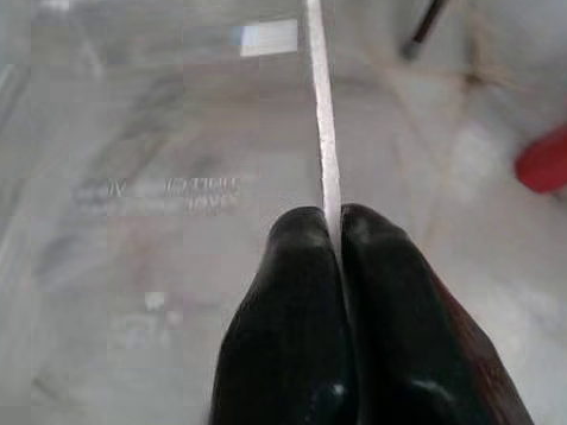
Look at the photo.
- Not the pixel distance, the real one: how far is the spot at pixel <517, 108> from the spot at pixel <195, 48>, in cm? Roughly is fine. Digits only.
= 84
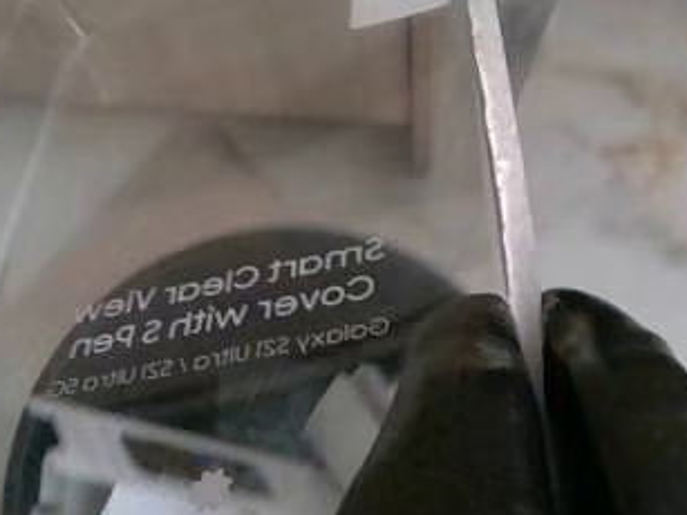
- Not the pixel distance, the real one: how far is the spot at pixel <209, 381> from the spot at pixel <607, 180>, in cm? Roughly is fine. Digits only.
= 76
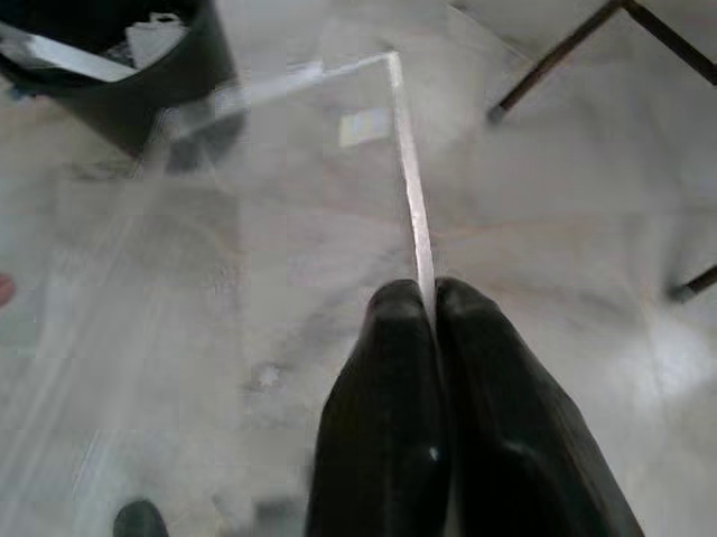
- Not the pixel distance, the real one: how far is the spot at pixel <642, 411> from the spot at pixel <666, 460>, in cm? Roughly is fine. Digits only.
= 7
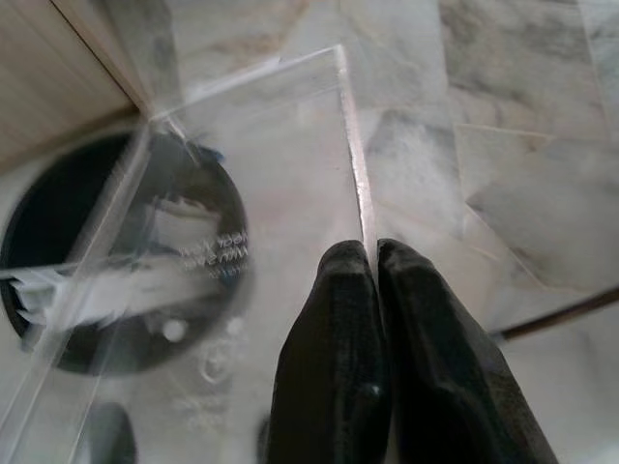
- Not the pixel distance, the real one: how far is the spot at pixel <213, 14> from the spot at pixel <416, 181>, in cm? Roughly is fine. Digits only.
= 59
